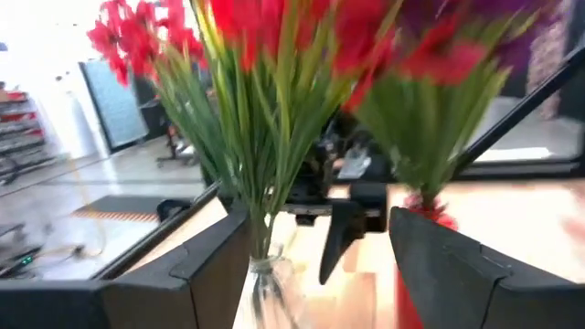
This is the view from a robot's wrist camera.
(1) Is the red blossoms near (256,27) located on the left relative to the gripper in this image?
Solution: Yes.
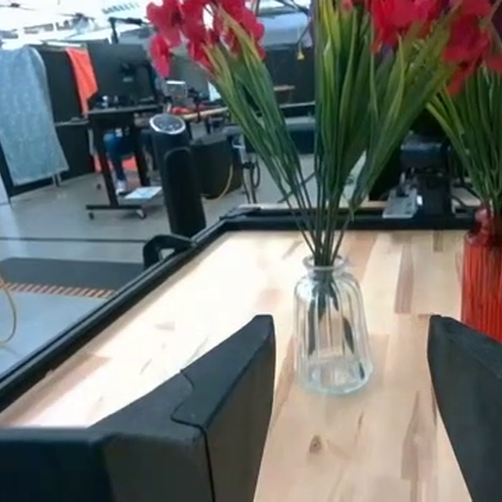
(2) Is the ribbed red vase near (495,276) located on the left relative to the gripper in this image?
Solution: No.
